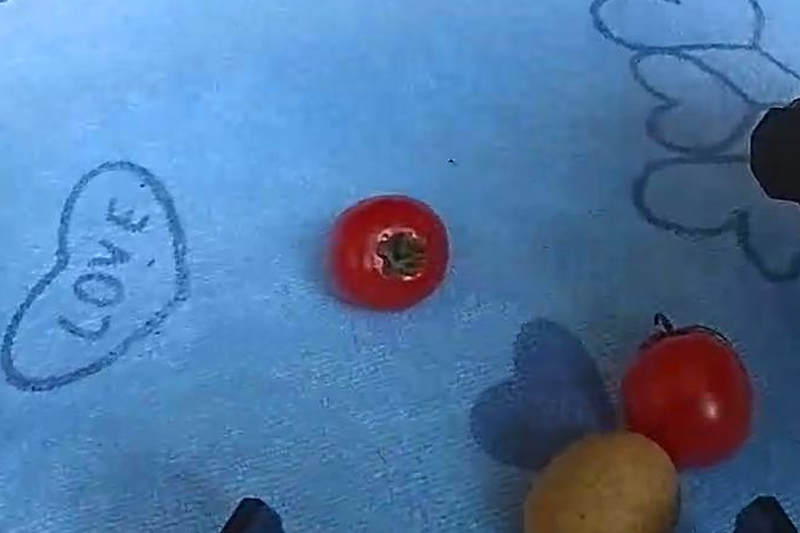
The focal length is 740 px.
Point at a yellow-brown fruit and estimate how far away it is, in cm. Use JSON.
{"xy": [602, 503], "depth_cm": 12.1}
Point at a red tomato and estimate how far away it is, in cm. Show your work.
Pixel: (688, 396)
Edge pixels: (638, 352), (745, 440)
Apparent span = sqrt((745 - 638)^2 + (440 - 352)^2) = 139 px
Real span: about 2.8 cm
Depth = focal length * real span / apparent span = 740 * 2.8 / 139 = 14.9 cm
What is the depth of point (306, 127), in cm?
22.0
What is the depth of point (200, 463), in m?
0.148
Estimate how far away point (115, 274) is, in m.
0.184
